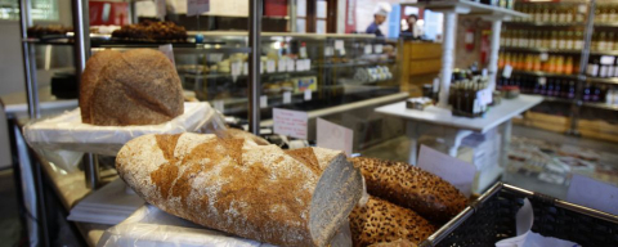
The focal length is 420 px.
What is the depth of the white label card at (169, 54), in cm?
123.2
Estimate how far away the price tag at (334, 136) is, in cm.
117.1
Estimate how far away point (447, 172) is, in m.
1.075
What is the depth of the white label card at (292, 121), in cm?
140.4
